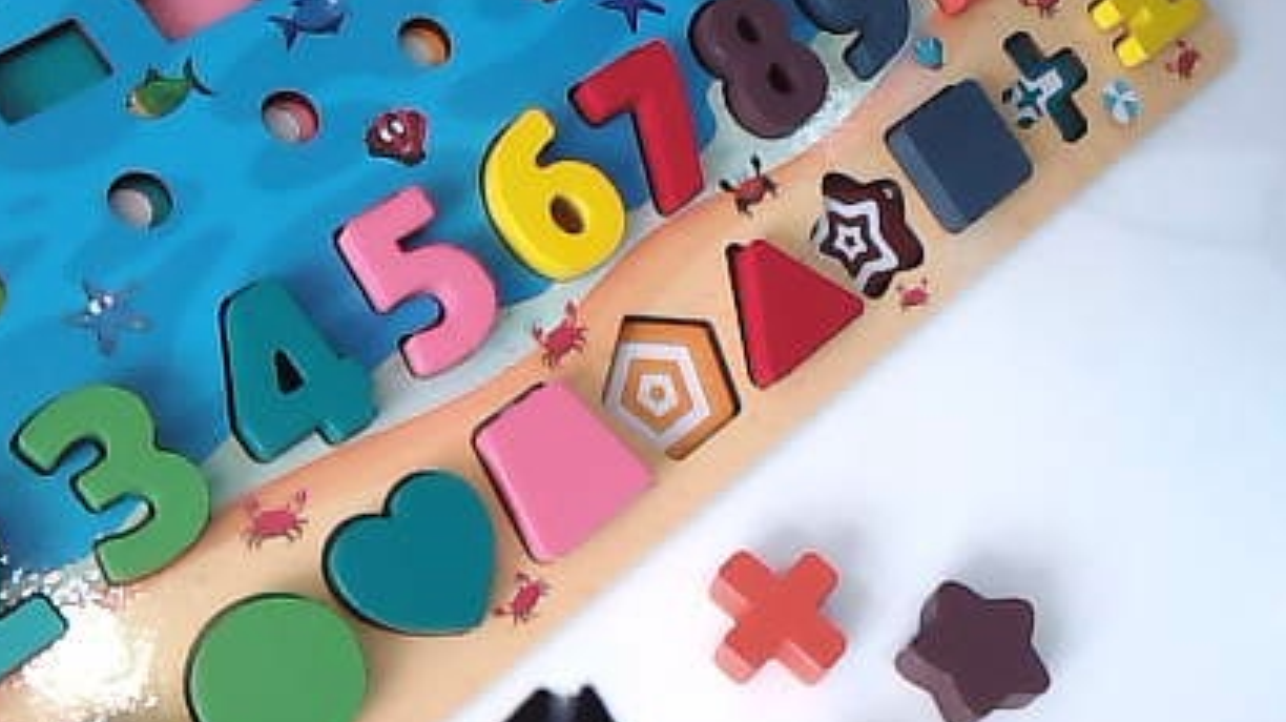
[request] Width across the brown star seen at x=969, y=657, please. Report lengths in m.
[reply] 0.032 metres.
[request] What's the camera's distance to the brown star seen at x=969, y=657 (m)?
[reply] 0.325 metres.
